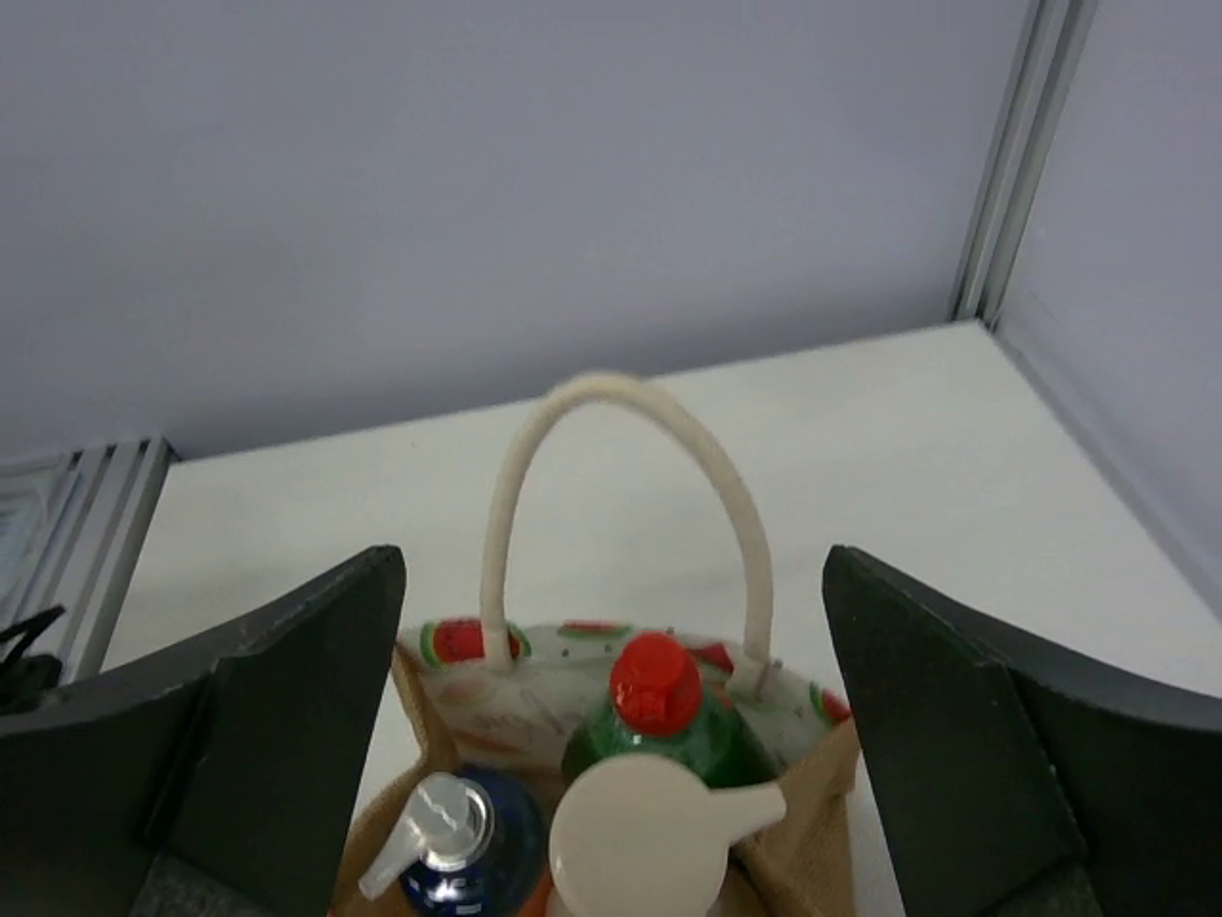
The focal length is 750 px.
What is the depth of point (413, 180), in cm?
52.2
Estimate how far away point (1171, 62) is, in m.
0.44
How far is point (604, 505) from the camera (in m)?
0.55
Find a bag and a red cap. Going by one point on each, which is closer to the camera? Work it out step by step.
Bag: at (493, 692), depth ≈ 32.3 cm
Red cap: at (655, 677), depth ≈ 23.8 cm
Comparison: 23.8 < 32.3
Closer to the camera: red cap
